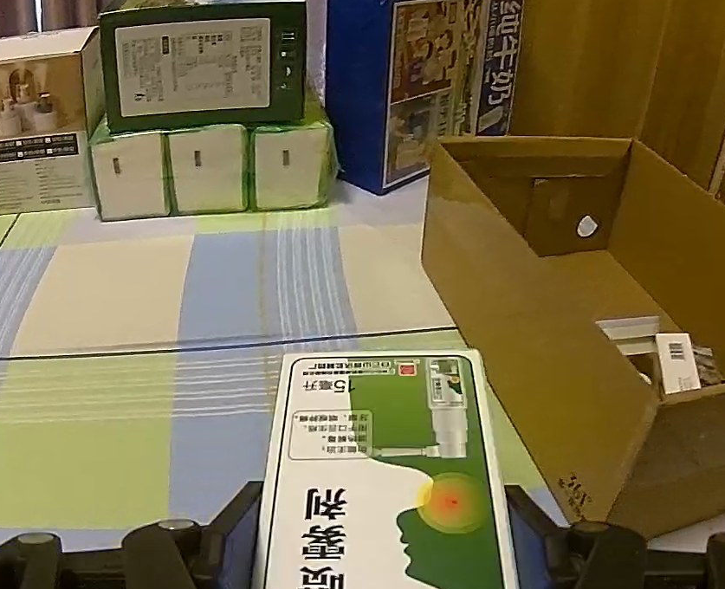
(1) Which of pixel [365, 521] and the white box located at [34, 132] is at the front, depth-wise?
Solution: pixel [365, 521]
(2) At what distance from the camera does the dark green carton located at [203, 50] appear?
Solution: 585 mm
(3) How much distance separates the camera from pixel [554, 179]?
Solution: 587 mm
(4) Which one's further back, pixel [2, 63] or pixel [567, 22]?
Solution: pixel [567, 22]
